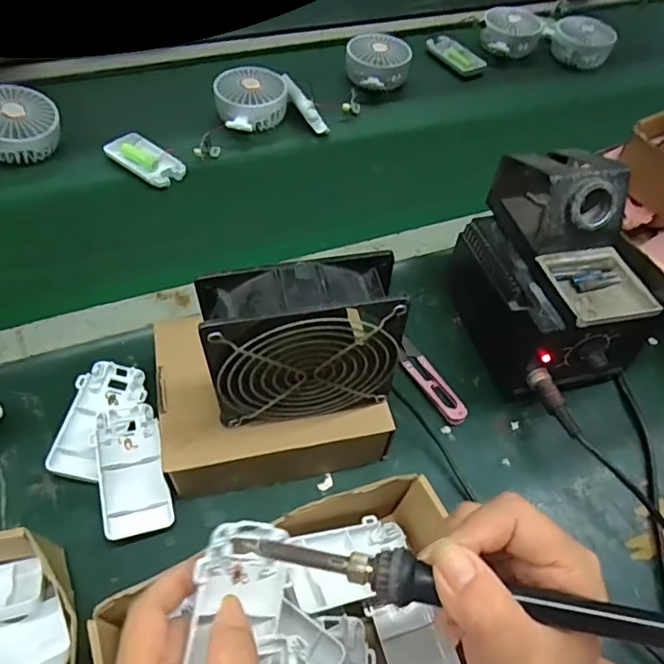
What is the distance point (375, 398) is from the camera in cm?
40.0

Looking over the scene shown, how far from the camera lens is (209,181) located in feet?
2.086

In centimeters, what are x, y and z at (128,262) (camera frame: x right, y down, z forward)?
(-23.8, -8.2, 65.0)

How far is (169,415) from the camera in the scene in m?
0.389

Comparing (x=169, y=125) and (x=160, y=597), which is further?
(x=169, y=125)

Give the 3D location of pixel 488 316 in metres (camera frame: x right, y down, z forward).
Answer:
(0.134, -0.013, 0.475)

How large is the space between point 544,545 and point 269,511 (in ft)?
0.717

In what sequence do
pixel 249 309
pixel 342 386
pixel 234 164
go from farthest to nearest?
pixel 234 164 → pixel 342 386 → pixel 249 309

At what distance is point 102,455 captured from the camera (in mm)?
403

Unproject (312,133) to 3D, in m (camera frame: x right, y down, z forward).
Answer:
(-0.025, -0.250, 0.695)

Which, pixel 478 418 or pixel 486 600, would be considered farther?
pixel 478 418

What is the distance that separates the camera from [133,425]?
0.427 meters

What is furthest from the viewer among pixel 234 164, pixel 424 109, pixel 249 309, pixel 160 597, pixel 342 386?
pixel 424 109

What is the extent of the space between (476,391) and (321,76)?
0.484 meters

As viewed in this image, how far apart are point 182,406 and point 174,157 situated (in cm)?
34.8

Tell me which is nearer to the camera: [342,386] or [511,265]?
[342,386]

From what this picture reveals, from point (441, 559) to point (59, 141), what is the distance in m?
0.627

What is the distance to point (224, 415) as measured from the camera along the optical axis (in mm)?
385

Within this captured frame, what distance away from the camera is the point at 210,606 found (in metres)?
0.267

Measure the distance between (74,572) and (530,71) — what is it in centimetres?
89.2

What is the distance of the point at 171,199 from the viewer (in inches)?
24.70

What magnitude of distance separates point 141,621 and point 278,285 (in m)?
0.178

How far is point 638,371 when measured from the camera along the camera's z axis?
19.59 inches
